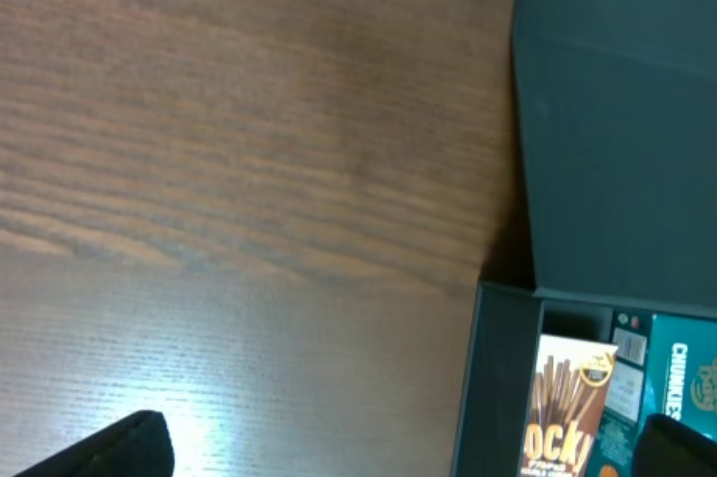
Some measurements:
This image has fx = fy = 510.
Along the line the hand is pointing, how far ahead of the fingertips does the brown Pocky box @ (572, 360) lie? 18.5 centimeters.
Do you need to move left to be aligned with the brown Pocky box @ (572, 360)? No.
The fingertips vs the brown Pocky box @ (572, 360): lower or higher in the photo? Lower.
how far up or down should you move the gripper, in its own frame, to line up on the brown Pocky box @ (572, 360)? Down by 12.2 centimeters.
